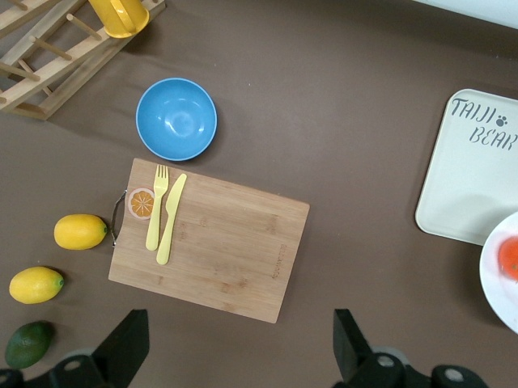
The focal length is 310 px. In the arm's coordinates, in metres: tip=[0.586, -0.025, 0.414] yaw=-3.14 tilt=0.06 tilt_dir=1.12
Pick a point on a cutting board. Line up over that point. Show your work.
Cutting board: pixel (238, 234)
Going straight down, the gripper lands at: (262, 199)
Gap right in the picture ≈ -0.045 m
Gap up in the picture ≈ -0.063 m
Picture right, in the arm's axes = (cos(yaw), sin(yaw)) = (cos(-3.14), sin(-3.14)) = (-1.000, -0.002)
Picture up, in the arm's axes = (-sin(yaw), cos(yaw)) = (0.002, -1.000)
Move = gap right × picture right + gap up × picture up = -0.045 × (-1.000, -0.002) + (-0.063) × (0.002, -1.000) = (0.045, 0.063) m
Goal = tip + move = (0.586, -0.025) + (0.045, 0.063) = (0.631, 0.038) m
Length of the move = √(0.045² + 0.063²) = 0.077 m
Already lined up (within 0.02 m)? 0.077 ≥ 0.02, so no
